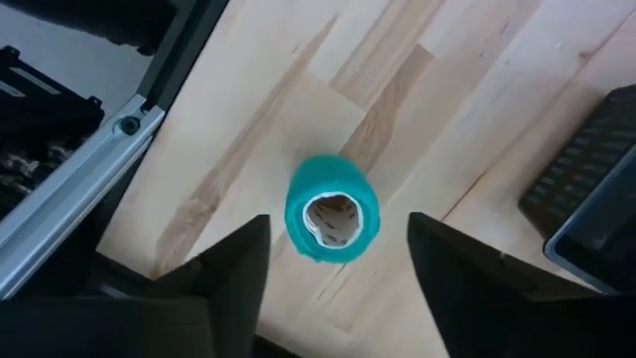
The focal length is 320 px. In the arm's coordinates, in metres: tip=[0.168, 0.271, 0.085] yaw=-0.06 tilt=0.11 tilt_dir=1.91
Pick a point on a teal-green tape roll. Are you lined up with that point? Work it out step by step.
Teal-green tape roll: at (332, 208)
Spot straight below the gripper: (343, 193)
Gap right in the picture ≈ -0.005 m
Gap up in the picture ≈ -0.022 m
Picture right, in the arm's axes = (cos(yaw), sin(yaw)) = (cos(-0.06), sin(-0.06)) = (0.998, -0.060)
Picture up, in the arm's axes = (-sin(yaw), cos(yaw)) = (0.060, 0.998)
Move = gap right * picture right + gap up * picture up = -0.005 * (0.998, -0.060) + (-0.022) * (0.060, 0.998) = (-0.006, -0.022) m
Target = tip + move = (0.168, 0.271) + (-0.006, -0.022) = (0.162, 0.249) m
Distance to move = sqrt((-0.006)^2 + (-0.022)^2) = 0.023 m
Lined up (within 0.02 m)? 0.023 >= 0.02, so no
